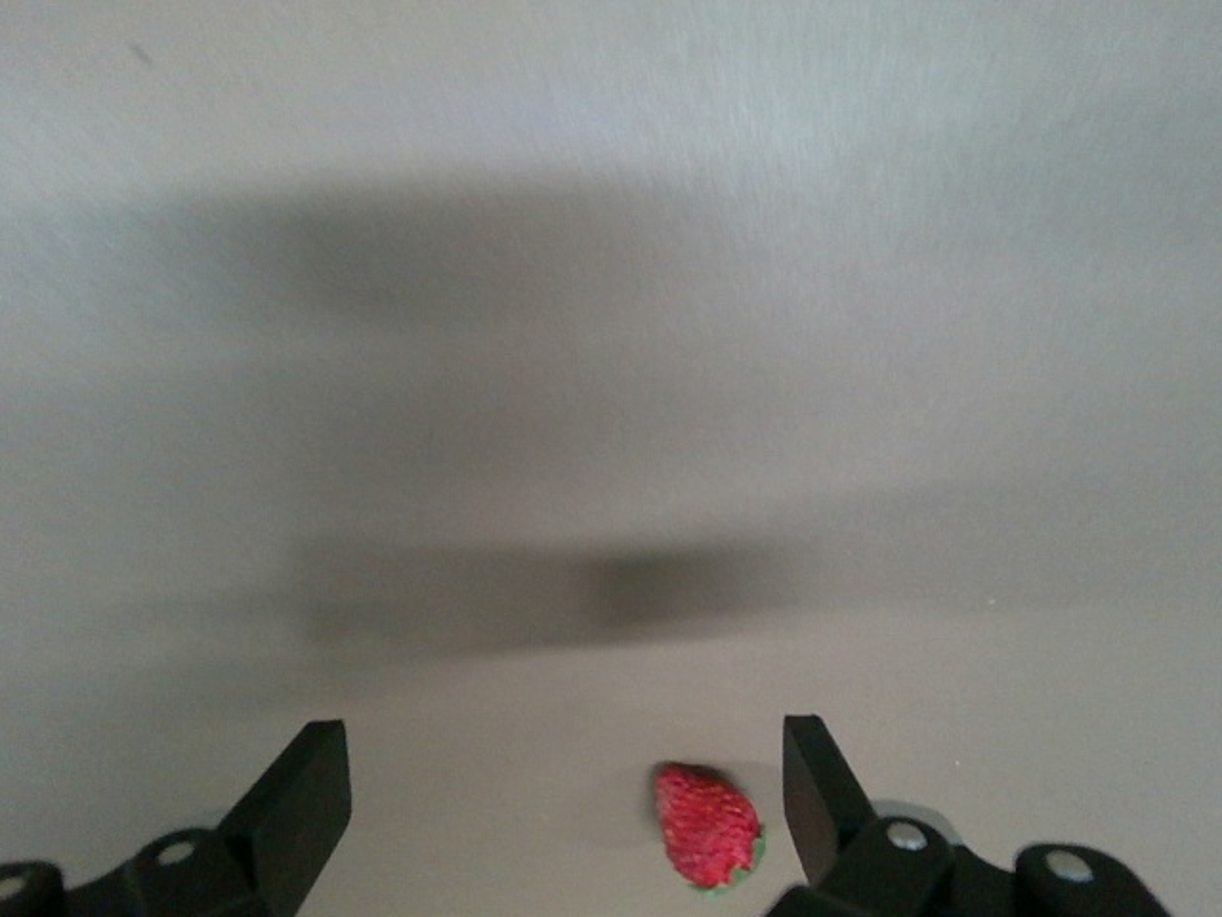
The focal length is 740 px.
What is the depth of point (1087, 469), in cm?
20.4
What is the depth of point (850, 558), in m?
0.213
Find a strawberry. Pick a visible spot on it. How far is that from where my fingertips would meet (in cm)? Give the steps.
Where the fingertips would meet: at (567, 730), depth ≈ 16.4 cm
Strawberry: at (709, 826), depth ≈ 22.4 cm
Forward = object depth − fingertip depth = 22.4 − 16.4 = 6.0 cm
Right of the fingertips ≈ 3.9 cm
Down from the fingertips ≈ 5.1 cm
Straight-line distance = √(forward² + right² + down²) = √(6.0² + 3.9² + 5.1²) = 8.8 cm
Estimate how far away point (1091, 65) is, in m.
0.169
